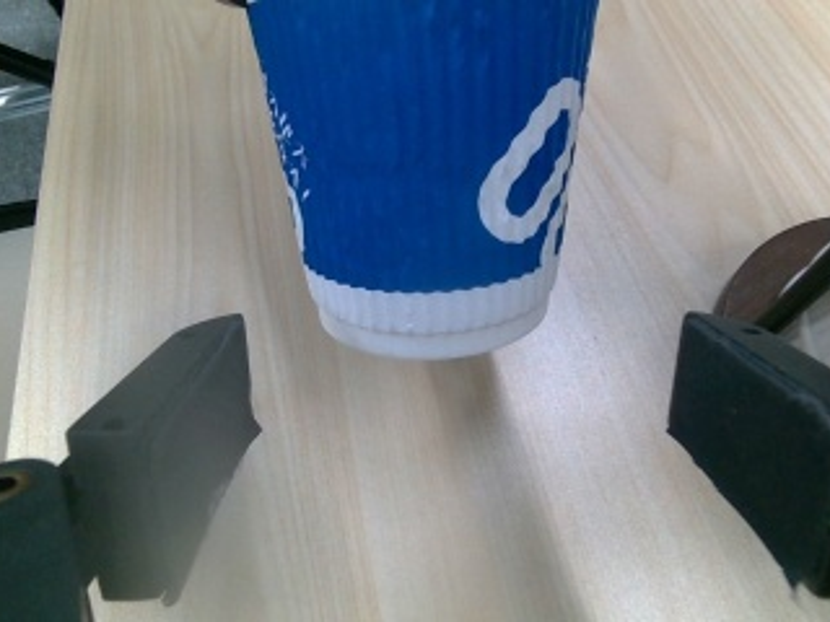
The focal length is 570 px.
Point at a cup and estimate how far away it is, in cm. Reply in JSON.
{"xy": [434, 167], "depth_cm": 9.1}
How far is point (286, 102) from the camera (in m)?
0.093
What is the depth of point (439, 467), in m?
0.163
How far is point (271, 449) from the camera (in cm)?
16.9
